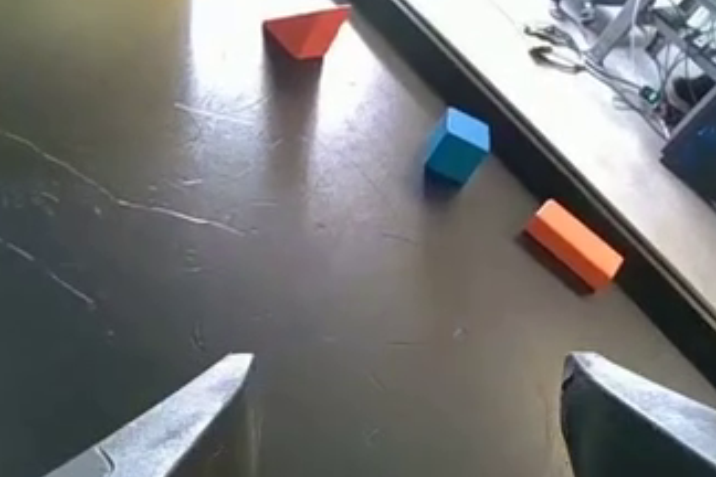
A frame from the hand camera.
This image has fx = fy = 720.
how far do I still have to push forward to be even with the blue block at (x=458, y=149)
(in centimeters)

34.3 cm

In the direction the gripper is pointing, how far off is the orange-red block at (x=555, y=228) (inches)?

12.9 in

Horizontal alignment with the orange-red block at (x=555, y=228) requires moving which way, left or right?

right

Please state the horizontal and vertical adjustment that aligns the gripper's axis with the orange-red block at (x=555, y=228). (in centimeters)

right by 11.6 cm, then down by 8.1 cm

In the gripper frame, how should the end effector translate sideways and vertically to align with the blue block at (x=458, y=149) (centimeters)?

right by 5.5 cm, then down by 3.5 cm

